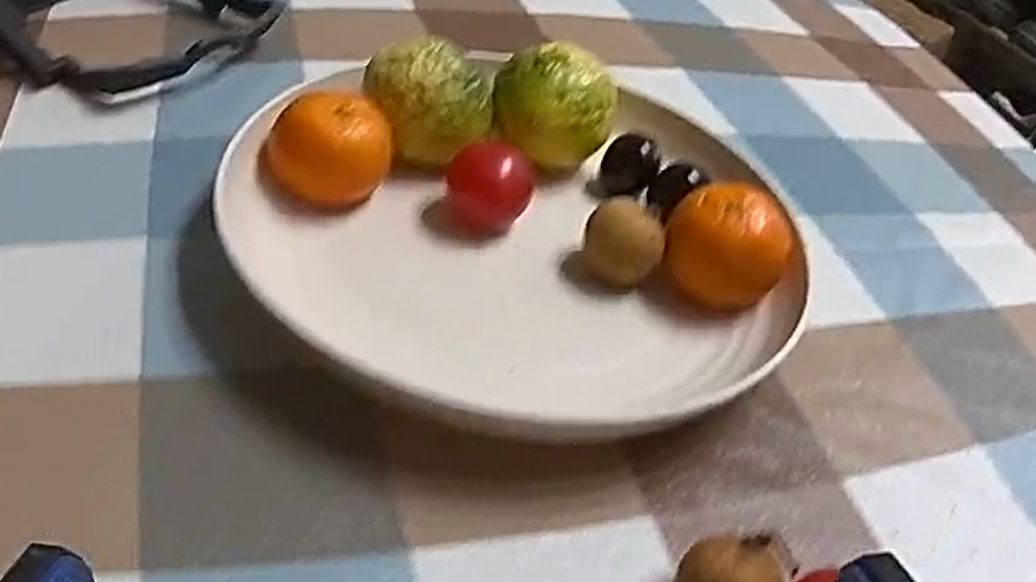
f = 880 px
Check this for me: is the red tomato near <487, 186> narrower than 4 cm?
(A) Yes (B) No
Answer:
(A) Yes
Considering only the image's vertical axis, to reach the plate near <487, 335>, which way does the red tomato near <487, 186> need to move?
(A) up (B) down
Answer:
(B) down
